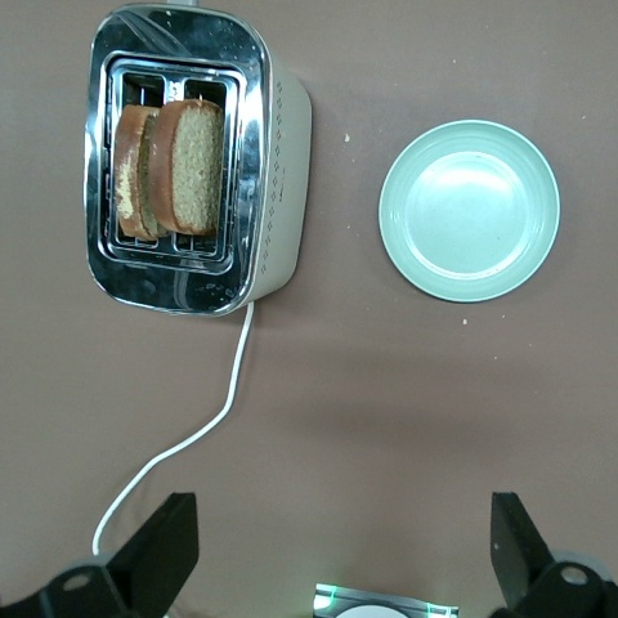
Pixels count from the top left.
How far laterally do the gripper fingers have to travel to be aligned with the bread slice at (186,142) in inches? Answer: Left by 5.4 in
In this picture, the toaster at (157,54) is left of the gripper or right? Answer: Left
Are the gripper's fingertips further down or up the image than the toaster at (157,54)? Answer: Down
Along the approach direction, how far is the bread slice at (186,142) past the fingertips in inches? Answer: 9.2 in
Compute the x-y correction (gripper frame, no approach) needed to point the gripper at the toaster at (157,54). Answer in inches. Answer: Left by 6.5 in, up by 9.8 in
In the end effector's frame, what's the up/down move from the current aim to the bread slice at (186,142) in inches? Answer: Up by 6.9 in
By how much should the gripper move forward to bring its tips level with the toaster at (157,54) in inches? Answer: 10.0 in
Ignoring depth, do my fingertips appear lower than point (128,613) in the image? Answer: No
